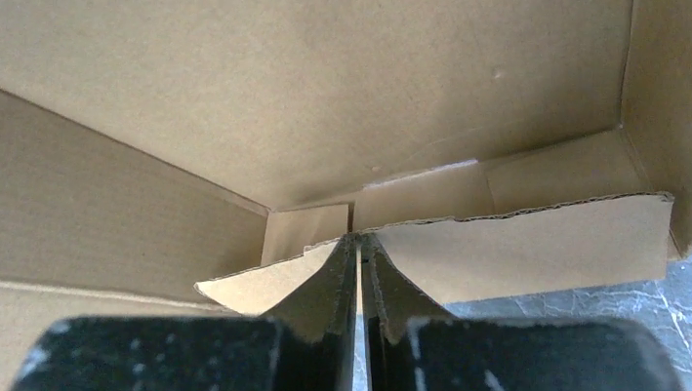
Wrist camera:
Depth-wise, which is further back, the surface at <123, 147> or the surface at <187, 44>?
The surface at <123, 147>
Depth-wise, which is further back, the surface at <527, 236> or the surface at <278, 164>?
The surface at <278, 164>
Depth-wise, which is further back, the surface at <16, 364> or the surface at <588, 237>?
The surface at <16, 364>
